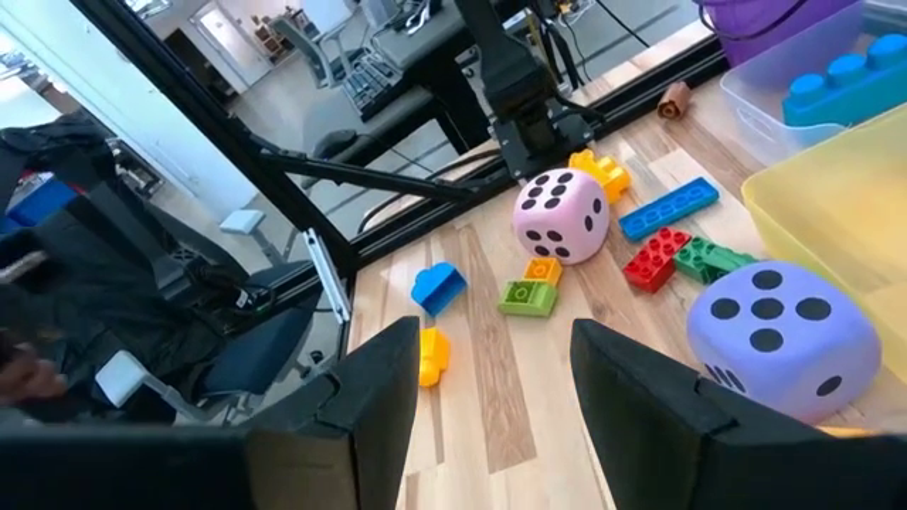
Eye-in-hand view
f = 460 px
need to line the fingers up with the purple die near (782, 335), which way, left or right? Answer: That's right.
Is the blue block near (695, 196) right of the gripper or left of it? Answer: I'd say right.
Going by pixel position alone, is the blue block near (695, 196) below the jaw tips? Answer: No.
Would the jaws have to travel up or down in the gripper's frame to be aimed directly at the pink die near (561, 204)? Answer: Move the gripper down.
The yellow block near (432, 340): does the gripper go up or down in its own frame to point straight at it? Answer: Go down.
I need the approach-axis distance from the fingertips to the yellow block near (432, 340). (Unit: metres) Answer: Something like 0.340 m.
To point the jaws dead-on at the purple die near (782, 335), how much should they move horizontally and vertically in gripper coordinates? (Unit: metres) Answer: You'd move 0.184 m right and 0.083 m down.
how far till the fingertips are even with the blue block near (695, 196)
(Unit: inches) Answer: 14.3 in from the fingertips.
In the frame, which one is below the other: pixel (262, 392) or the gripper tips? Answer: Pixel (262, 392) appears below the gripper tips in the frame.
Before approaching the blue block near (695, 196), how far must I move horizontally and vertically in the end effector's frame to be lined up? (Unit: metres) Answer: You'd move 0.232 m right and 0.049 m down.
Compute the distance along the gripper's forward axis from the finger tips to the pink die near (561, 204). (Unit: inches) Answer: It's 14.3 in.
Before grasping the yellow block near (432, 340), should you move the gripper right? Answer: No.
